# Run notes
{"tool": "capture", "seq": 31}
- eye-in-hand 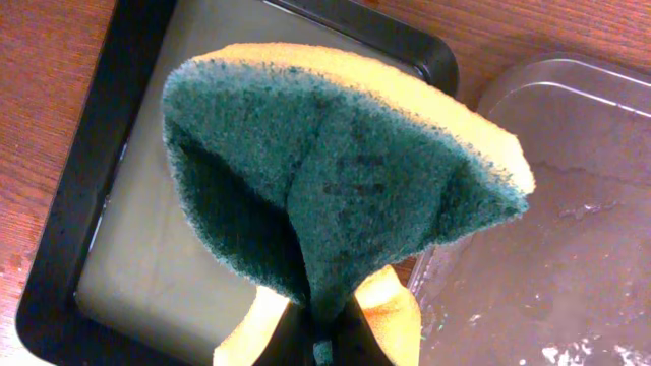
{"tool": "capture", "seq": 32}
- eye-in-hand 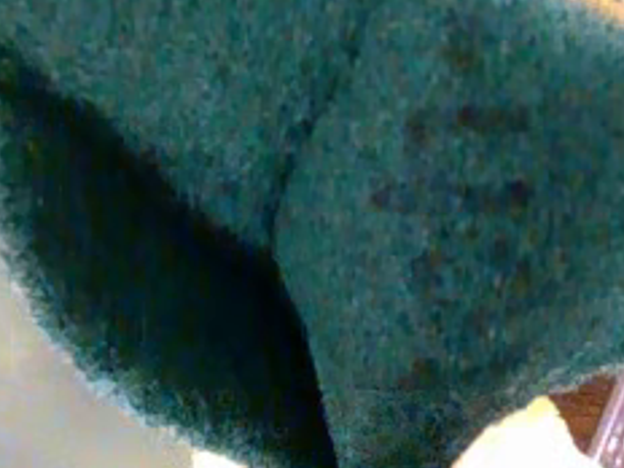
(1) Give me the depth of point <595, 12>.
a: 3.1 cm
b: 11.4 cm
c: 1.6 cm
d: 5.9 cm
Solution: d
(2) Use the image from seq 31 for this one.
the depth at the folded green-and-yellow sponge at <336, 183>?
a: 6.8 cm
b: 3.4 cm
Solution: a
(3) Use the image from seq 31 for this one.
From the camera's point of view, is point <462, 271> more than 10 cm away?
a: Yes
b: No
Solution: a
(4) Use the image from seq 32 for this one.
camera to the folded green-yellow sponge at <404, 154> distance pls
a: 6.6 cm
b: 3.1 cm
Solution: a
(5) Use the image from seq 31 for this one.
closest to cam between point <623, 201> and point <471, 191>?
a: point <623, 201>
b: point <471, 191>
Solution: b
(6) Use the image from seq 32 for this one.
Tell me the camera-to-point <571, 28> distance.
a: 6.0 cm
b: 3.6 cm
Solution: a
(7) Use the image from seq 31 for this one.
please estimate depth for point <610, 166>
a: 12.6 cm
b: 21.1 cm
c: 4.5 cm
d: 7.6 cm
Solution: b
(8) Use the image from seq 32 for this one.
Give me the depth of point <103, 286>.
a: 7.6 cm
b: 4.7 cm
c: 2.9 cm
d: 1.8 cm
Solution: a
